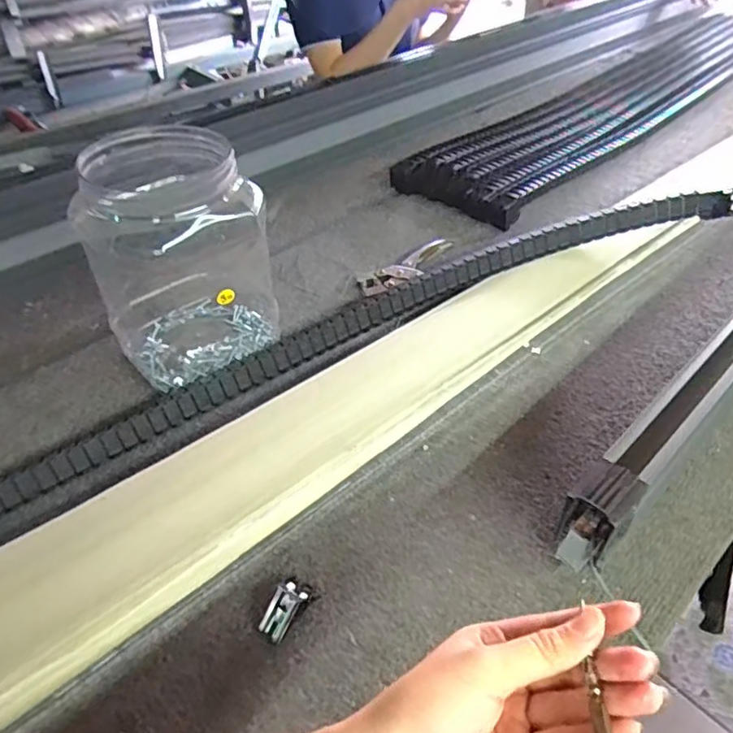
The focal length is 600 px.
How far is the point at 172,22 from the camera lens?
2.219 meters

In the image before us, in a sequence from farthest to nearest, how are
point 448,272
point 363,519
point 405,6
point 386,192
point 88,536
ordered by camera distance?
point 405,6 → point 386,192 → point 448,272 → point 363,519 → point 88,536

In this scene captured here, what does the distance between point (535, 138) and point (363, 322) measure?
1.963ft

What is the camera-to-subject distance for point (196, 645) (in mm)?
442

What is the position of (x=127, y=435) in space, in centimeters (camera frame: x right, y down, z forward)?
(-23.0, 6.7, 57.5)

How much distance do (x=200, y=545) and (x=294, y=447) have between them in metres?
0.109

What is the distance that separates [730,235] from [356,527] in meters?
0.713

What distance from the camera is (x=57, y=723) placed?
0.411 m

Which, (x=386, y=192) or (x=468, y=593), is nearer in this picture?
(x=468, y=593)

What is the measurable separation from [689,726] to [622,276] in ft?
3.908

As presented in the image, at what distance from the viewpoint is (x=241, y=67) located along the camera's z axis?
98.32 inches

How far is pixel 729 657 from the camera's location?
5.006ft

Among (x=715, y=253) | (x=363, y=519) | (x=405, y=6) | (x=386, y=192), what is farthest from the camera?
(x=405, y=6)

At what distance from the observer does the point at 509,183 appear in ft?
2.987

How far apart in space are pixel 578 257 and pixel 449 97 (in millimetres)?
647

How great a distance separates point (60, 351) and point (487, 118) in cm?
104.6

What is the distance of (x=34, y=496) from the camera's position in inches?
21.35

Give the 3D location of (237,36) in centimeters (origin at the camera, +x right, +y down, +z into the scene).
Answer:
(-52.5, -134.2, 244.2)

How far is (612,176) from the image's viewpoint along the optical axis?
3.363ft

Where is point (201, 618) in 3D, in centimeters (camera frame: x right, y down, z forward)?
(-12.6, 19.2, 45.7)

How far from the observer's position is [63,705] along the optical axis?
418 millimetres

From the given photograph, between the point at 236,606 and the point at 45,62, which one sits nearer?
the point at 236,606

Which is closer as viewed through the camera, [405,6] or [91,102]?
[405,6]
